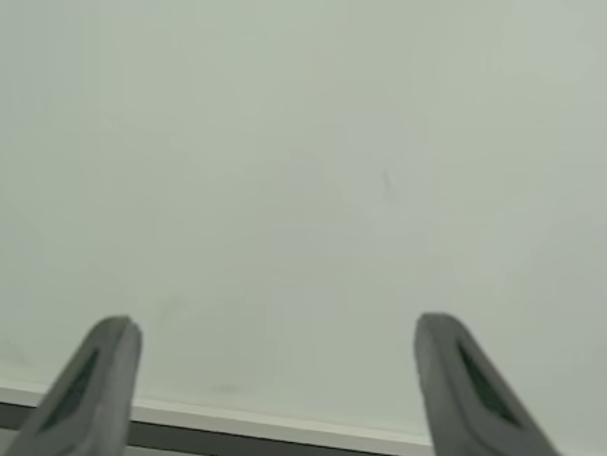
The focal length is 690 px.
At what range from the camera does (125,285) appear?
661 millimetres

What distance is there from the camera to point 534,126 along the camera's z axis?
611mm

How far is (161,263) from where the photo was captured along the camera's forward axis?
2.141ft

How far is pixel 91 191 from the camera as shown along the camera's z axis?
0.617 meters

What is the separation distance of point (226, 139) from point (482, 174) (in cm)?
23.1

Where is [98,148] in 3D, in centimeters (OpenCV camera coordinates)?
(-18.4, -7.1, 59.9)

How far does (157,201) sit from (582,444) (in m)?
0.533

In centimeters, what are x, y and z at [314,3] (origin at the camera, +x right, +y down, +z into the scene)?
(0.7, -18.1, 55.7)

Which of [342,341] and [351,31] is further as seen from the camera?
[342,341]

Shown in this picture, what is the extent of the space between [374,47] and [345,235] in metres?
0.174

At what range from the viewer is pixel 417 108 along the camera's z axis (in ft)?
1.965

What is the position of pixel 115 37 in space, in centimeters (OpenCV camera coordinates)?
(-15.8, -15.8, 56.0)

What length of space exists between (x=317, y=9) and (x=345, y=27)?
0.090 feet

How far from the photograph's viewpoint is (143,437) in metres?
0.734

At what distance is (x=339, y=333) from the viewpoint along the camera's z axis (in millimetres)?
696

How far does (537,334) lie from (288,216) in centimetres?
28.3

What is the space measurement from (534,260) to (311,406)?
273 millimetres

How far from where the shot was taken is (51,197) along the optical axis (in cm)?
61.7

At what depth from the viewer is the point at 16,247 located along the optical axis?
0.637m
